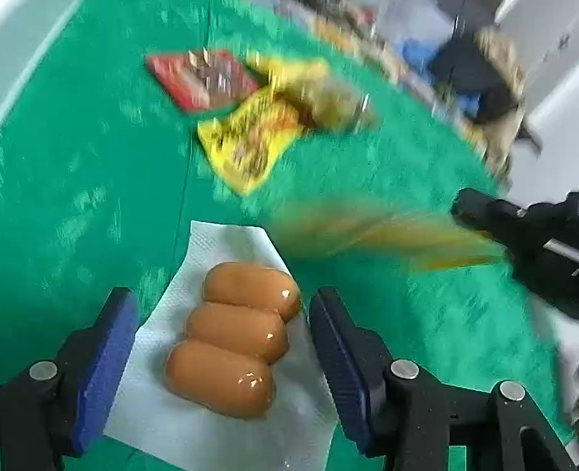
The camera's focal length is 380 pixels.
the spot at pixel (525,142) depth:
1390 mm
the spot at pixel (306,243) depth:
299 mm
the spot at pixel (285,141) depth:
357 mm
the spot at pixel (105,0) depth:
336 mm
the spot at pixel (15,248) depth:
170 mm
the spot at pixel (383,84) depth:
696 mm
